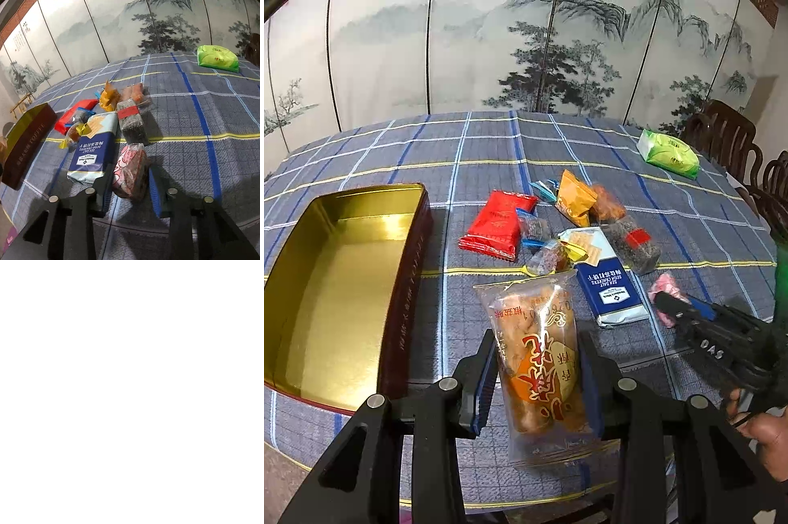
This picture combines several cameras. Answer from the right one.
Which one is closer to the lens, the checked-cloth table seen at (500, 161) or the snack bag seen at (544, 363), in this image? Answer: I'd say the snack bag.
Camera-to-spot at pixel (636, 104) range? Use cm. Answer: It's about 101.4 cm away.
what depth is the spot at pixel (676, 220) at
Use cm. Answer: 34.2 cm, roughly.
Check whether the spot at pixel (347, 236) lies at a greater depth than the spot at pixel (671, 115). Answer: no
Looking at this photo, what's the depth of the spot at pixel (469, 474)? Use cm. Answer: I'd say 13.1 cm.
